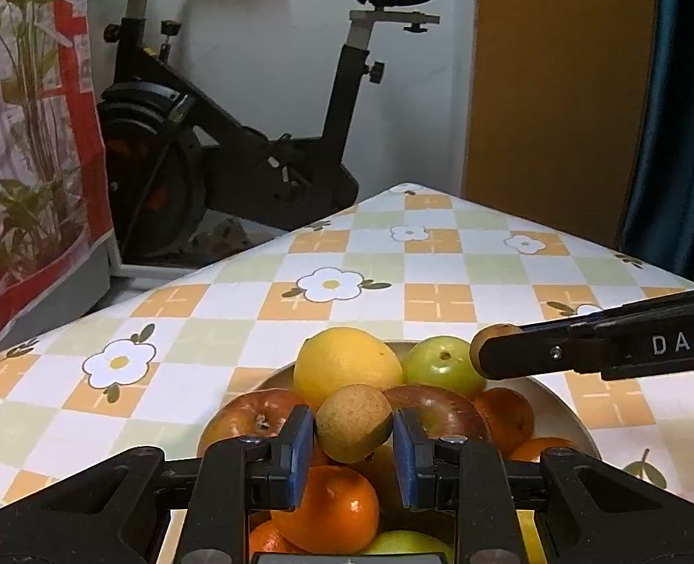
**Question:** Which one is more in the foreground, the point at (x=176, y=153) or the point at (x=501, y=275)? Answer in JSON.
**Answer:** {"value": "point at (x=501, y=275)"}

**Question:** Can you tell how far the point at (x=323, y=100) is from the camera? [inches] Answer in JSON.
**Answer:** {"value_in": 51.9}

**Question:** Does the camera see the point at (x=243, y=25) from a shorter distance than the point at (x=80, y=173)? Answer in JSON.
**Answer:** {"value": false}

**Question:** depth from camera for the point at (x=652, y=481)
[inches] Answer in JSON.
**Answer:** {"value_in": 8.3}

